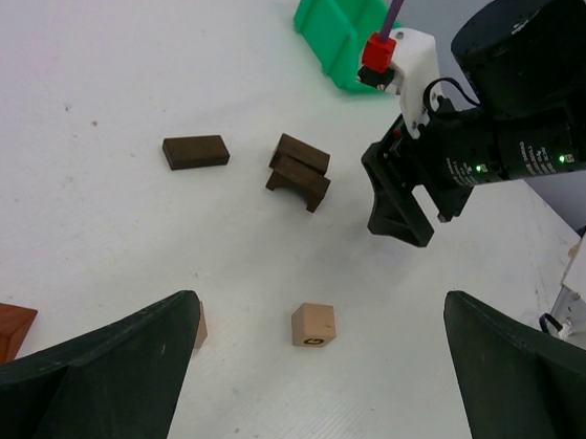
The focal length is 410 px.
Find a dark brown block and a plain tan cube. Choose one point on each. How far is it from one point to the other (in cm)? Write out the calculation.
Dark brown block: at (203, 150), depth ≈ 42.2 cm
Plain tan cube: at (313, 322), depth ≈ 35.6 cm
Gap across the image ≈ 20.5 cm
Depth gap = 42.2 - 35.6 = 6.6 cm
Total distance = sqrt(gap across the image^2 + depth gap^2) = sqrt(20.5^2 + 6.6^2) = 21.5 cm
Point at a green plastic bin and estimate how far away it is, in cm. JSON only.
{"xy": [337, 26], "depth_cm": 57.6}
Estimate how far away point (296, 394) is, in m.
0.350
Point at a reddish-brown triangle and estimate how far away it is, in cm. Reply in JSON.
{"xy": [15, 320], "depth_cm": 27.2}
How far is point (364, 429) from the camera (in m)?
0.361
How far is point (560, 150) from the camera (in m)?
0.269
